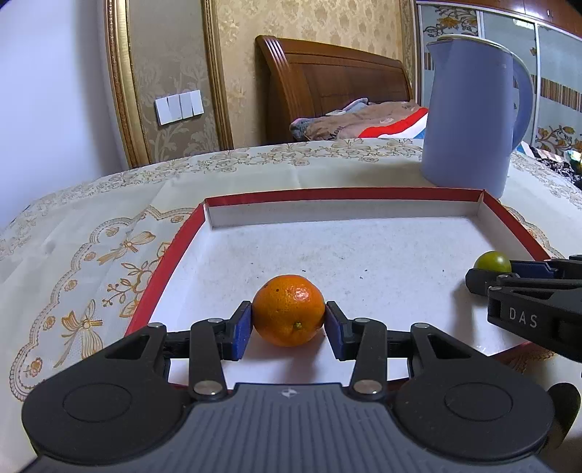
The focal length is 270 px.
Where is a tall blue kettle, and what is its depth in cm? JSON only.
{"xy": [472, 116], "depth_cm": 26.9}
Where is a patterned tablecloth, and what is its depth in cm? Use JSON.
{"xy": [90, 247], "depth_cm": 27.2}
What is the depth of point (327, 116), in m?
1.185
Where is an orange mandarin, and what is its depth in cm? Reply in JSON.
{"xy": [288, 310], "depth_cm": 12.9}
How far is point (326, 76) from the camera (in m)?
1.192
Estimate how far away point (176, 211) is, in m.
0.327
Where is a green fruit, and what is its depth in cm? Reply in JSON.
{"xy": [492, 261], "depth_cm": 16.1}
